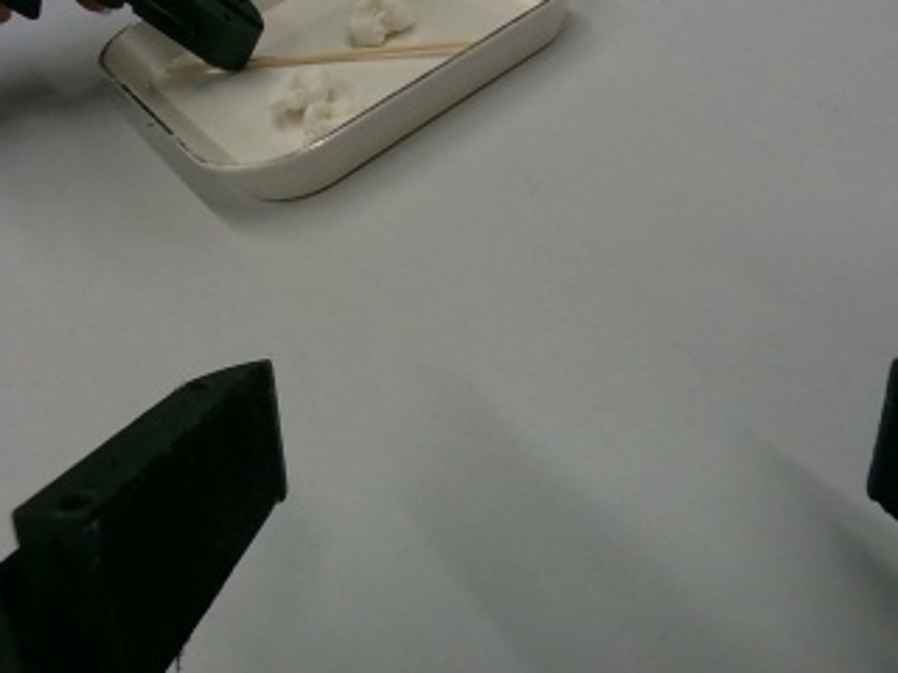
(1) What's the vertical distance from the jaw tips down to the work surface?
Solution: about 0.7 inches
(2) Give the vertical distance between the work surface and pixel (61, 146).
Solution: about 0.0 inches
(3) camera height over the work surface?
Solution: about 4.4 inches
